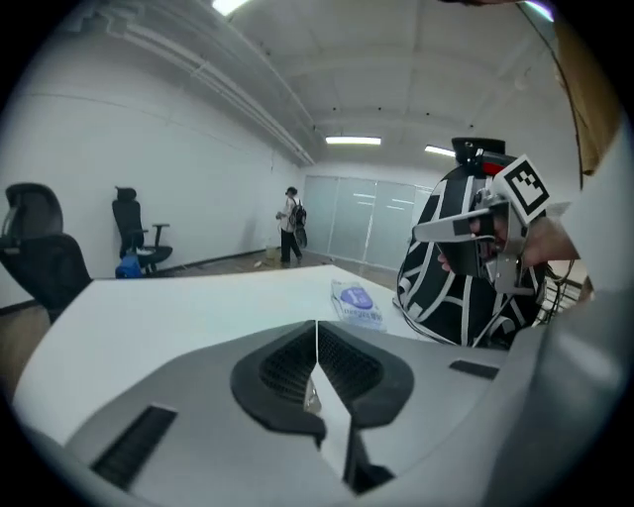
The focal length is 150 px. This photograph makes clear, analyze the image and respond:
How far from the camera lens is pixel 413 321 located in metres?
0.303

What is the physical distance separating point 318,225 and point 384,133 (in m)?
3.244

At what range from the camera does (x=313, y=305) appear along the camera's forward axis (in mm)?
365

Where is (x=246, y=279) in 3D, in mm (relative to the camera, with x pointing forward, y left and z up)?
(454, 227, -91)

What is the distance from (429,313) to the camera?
0.276m

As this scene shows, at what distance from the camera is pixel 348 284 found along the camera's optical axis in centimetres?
46.8

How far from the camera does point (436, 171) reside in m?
3.179

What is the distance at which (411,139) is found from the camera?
3048mm

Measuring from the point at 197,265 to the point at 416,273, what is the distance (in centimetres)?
287.6

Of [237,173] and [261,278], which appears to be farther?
[237,173]

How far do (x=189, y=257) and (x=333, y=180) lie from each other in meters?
4.082

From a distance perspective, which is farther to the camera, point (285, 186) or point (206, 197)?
point (285, 186)

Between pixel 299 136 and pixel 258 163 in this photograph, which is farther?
pixel 299 136

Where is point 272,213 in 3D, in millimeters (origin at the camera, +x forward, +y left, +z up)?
(3756, 1132, 1005)

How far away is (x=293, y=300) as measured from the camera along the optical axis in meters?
0.377

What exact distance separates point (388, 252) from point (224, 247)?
13.052 ft

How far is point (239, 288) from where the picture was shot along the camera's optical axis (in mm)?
390

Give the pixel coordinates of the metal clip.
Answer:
(313,395)
